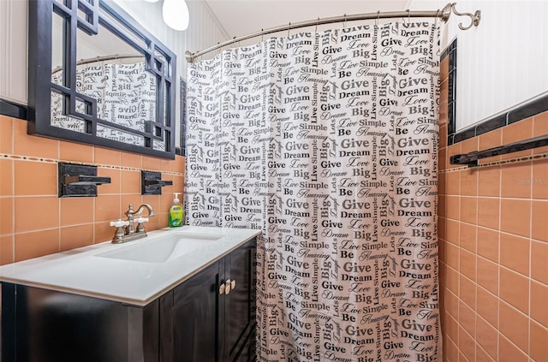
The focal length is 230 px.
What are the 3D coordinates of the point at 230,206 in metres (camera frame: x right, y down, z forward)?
(-0.27, 0.16, 1.45)

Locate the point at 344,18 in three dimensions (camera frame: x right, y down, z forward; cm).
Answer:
(37, -86, 122)

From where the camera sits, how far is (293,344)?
4.38 feet

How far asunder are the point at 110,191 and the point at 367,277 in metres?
1.33

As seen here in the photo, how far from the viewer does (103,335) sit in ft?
1.89

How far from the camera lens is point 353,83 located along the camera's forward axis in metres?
1.23

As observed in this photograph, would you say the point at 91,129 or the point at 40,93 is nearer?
the point at 40,93

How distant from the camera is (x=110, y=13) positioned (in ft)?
3.42

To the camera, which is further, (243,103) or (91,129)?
(243,103)

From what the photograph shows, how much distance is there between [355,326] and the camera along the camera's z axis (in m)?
1.21

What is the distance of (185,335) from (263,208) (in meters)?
0.76

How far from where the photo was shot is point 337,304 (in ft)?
4.06

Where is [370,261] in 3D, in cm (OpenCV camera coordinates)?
(51, 42, 122)

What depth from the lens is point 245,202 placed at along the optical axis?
4.66 ft

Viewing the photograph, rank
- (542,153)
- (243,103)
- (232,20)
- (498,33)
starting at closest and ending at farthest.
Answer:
(542,153) → (498,33) → (243,103) → (232,20)

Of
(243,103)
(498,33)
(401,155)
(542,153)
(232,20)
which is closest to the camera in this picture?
(542,153)

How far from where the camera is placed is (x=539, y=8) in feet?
2.28

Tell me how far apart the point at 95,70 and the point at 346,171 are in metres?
1.25

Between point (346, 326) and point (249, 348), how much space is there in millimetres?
539

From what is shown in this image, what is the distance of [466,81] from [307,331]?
1.46m

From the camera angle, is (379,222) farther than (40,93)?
Yes

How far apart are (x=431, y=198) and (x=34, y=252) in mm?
1656

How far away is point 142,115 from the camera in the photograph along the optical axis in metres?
1.25
